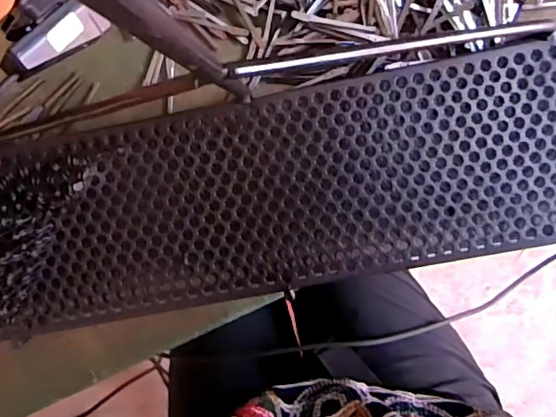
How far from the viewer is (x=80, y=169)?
0.382 meters

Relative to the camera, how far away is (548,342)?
1.089 meters

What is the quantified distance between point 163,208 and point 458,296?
810 millimetres

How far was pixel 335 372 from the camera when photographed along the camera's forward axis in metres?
0.501

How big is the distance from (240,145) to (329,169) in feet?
0.220

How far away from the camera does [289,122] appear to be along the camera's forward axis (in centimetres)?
38.3

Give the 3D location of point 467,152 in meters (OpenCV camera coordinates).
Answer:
(0.134, -0.041, 0.381)

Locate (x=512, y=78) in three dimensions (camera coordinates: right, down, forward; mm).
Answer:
(163, -92, 373)

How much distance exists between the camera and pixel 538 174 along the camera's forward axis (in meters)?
0.383

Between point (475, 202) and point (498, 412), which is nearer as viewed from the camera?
point (475, 202)

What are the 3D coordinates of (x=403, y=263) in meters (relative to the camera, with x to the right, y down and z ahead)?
(0.091, 0.038, 0.394)

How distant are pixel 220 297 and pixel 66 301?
0.116 meters

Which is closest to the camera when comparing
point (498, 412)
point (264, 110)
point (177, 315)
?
point (264, 110)

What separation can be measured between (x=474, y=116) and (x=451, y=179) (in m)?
0.047

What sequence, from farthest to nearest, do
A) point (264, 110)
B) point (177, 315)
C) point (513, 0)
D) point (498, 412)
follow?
point (498, 412)
point (177, 315)
point (513, 0)
point (264, 110)

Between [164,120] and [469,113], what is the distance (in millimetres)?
218

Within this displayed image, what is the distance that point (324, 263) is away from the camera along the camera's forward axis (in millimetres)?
398

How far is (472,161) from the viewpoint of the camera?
0.382 metres

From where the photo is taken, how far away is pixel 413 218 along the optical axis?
388 millimetres

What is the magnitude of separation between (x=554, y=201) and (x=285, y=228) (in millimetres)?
192

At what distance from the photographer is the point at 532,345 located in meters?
1.087

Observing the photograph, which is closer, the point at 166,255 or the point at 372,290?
the point at 166,255

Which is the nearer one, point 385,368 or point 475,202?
point 475,202
